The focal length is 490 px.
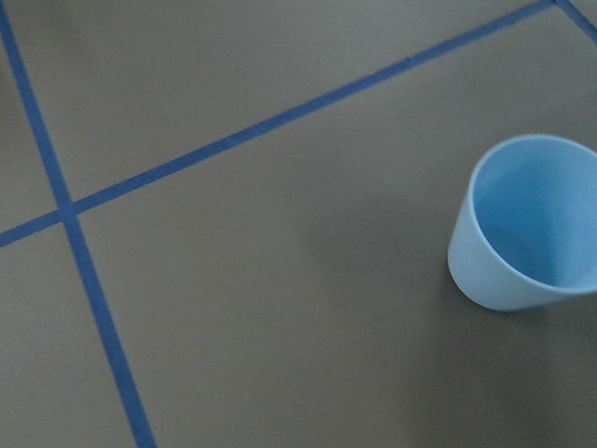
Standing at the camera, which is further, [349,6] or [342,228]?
[349,6]

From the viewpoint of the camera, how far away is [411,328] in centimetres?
29.6

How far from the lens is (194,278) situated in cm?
31.0

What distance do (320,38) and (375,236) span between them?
0.171 m

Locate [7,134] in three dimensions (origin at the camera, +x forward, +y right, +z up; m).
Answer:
(0.355, -0.212, 0.065)

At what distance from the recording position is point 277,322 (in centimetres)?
29.9

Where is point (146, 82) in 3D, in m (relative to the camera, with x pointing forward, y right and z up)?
(0.371, -0.116, 0.108)

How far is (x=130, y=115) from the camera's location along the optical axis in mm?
359

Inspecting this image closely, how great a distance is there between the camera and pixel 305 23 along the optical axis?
0.389 meters

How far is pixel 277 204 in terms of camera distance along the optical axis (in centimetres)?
32.9

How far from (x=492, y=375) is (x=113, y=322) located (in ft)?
0.754

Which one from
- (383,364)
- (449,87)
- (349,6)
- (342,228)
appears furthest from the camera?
(349,6)

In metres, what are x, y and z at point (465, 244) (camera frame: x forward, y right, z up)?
(0.255, 0.088, -0.011)

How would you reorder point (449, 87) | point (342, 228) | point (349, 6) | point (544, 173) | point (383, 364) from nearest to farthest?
point (544, 173), point (383, 364), point (342, 228), point (449, 87), point (349, 6)

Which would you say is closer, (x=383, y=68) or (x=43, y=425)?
(x=43, y=425)

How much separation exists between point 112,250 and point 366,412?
0.619ft

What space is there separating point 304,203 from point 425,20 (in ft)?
0.615

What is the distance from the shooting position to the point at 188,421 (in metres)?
0.279

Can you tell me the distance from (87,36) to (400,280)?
31.0 cm

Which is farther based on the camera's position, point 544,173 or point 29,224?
point 29,224

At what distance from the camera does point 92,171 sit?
34.2cm

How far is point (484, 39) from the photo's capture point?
1.246ft

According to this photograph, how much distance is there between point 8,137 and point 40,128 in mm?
23
